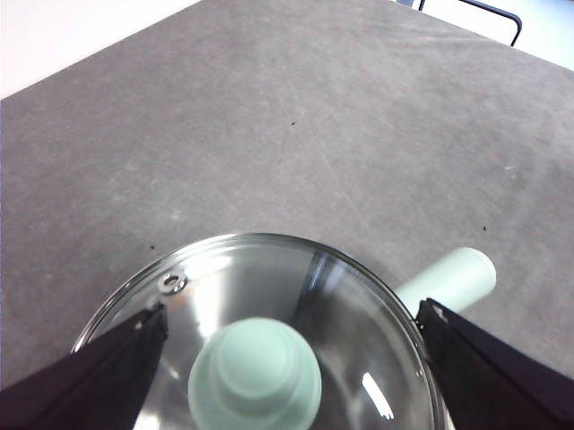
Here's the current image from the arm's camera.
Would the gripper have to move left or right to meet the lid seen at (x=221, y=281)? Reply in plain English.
It's left for the lid seen at (x=221, y=281).
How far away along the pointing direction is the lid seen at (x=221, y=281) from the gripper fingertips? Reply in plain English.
69 mm forward.
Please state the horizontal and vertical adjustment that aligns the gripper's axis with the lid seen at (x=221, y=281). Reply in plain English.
You'd move 36 mm left and 29 mm down.
